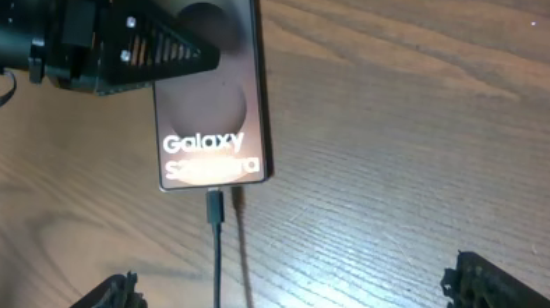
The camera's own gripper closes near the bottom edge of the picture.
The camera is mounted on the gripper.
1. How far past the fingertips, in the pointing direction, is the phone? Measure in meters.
0.237
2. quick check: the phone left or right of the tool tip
left
